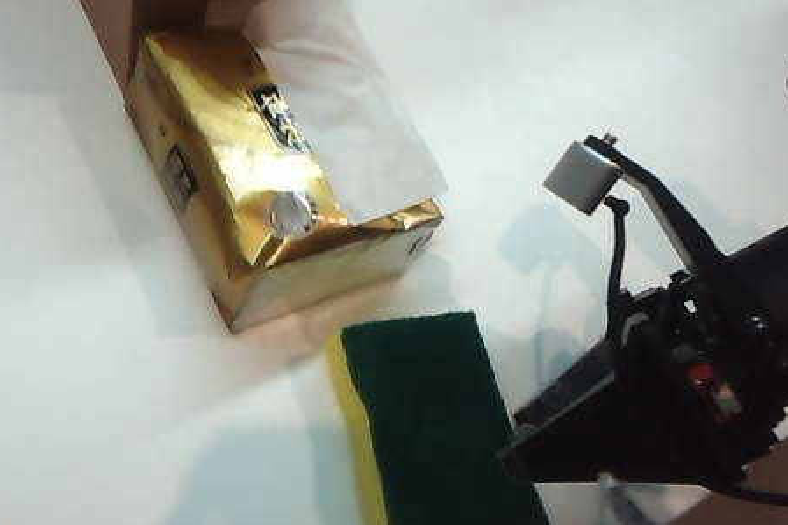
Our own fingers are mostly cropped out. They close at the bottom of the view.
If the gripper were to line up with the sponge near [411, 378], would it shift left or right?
I'm going with right.

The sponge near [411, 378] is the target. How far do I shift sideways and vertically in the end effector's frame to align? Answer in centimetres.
It's 2.9 cm right and 16.0 cm down in the gripper's frame.

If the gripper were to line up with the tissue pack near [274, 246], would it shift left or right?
I'm going with left.

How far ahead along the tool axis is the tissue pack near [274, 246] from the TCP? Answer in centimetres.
21.2 cm more.

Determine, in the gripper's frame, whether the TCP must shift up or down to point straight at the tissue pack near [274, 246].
It's down.

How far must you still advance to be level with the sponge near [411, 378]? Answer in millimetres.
That'd be 203 mm.

